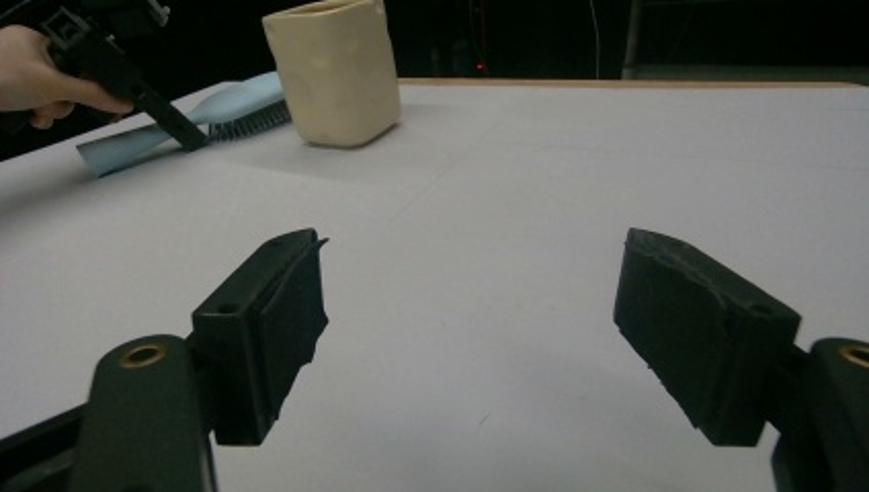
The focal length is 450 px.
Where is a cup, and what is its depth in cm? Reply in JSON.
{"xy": [330, 46], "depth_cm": 33.3}
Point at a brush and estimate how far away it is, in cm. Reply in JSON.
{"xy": [242, 109], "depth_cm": 44.2}
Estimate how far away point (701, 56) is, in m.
1.460
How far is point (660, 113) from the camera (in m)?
0.366
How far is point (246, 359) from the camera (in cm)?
6.7
